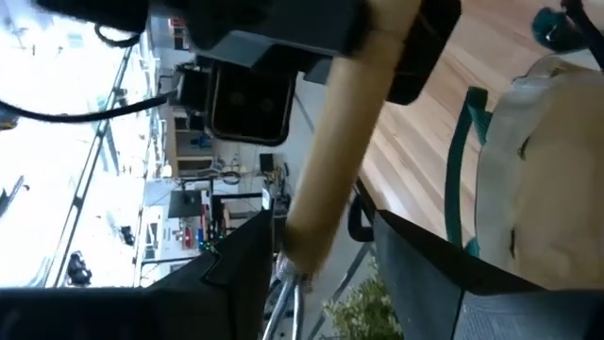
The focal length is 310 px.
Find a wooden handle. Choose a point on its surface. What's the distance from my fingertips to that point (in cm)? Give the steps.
Where the fingertips would meet: at (332, 226), depth ≈ 11.0 cm
Wooden handle: at (361, 76), depth ≈ 8.4 cm
Forward = object depth - fingertip depth = 8.4 - 11.0 = -2.6 cm
Right of the fingertips ≈ 0.6 cm
Down from the fingertips ≈ -4.6 cm
Total distance = sqrt(forward^2 + right^2 + down^2) = sqrt((-2.6)^2 + 0.6^2 + (-4.6)^2) = 5.3 cm
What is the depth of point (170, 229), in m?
4.112
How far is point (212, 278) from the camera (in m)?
0.060
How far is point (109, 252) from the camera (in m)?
3.866
